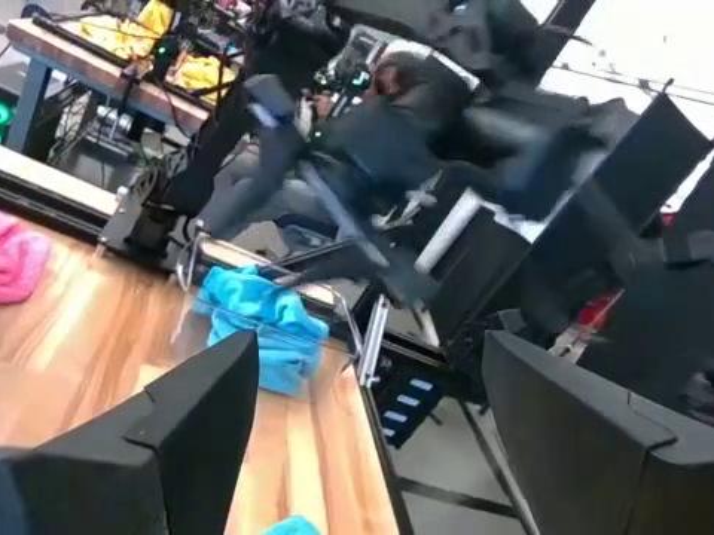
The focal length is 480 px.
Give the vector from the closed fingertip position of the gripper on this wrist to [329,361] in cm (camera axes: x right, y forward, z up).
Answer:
(-4.9, 64.9, -12.9)

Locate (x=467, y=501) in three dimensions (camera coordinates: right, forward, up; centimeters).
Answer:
(49.0, 215.3, -104.4)

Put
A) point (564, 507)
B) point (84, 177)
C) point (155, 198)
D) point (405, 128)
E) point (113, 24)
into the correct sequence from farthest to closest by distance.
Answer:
1. point (84, 177)
2. point (113, 24)
3. point (155, 198)
4. point (405, 128)
5. point (564, 507)

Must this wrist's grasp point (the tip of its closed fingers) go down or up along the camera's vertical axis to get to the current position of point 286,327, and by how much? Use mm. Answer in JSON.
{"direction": "down", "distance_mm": 55}

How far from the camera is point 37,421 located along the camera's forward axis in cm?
41.4

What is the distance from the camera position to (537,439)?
0.279ft

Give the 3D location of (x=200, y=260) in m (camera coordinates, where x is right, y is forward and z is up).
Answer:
(-0.243, 0.734, 0.010)

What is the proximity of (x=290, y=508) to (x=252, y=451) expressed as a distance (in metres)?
0.075

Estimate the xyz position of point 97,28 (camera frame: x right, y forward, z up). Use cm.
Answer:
(-99.7, 179.2, 91.6)

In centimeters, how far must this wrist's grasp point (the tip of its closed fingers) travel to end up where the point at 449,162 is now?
23.7

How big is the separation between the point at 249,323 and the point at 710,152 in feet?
7.190

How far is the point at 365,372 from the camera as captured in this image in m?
0.770

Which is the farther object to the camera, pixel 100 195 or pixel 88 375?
pixel 100 195

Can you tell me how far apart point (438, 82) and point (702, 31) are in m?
4.154

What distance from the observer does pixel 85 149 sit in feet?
7.759

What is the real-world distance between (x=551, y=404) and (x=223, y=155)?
0.596 meters

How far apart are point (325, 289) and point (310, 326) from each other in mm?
280

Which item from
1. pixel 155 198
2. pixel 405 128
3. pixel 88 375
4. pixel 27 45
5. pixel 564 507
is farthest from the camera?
pixel 27 45

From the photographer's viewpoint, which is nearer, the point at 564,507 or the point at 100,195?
the point at 564,507

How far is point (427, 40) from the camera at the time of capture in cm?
34.3

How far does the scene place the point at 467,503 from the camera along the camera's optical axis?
7.026 feet

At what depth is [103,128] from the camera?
248.5 cm

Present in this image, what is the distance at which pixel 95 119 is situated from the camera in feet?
8.150

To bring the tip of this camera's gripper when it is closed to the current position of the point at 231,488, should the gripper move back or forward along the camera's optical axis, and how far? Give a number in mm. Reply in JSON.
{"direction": "back", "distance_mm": 25}

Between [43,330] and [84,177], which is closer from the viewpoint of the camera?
[43,330]

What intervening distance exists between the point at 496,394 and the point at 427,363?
815mm

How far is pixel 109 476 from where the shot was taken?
1.77 inches
